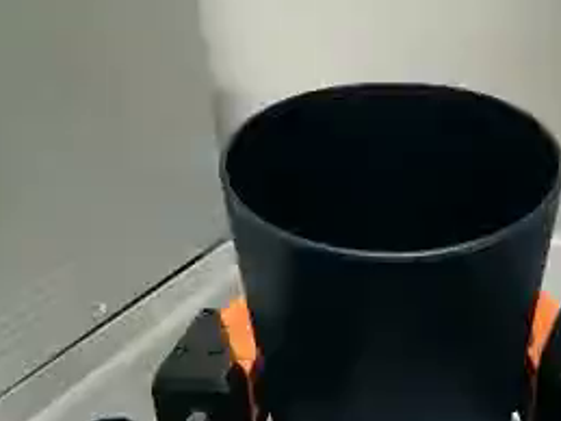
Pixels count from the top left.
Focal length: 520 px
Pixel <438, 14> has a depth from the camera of 446 millimeters.
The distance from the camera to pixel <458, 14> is 435 millimeters.
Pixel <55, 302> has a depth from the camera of 464 millimeters.
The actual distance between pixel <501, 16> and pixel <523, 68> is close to 49 millimeters.
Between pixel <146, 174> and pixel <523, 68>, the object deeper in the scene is pixel <146, 174>.
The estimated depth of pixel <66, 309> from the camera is 474 millimeters.
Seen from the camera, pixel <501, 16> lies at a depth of 413 millimeters.
